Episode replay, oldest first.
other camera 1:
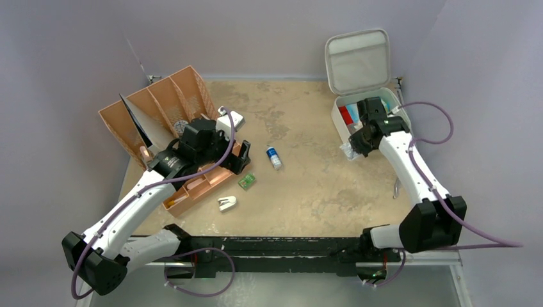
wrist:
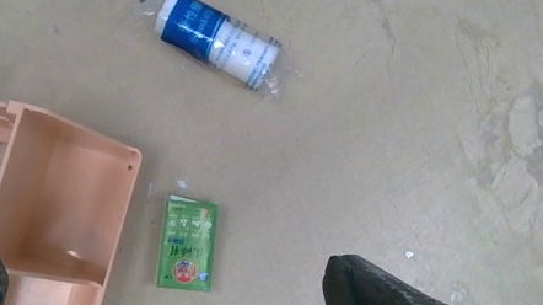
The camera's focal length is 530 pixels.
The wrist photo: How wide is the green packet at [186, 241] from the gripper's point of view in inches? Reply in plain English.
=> From the image, the width of the green packet at [186, 241] is estimated at 1.3 in.
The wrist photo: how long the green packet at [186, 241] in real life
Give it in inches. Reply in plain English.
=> At its longest, the green packet at [186, 241] measures roughly 2.3 in.
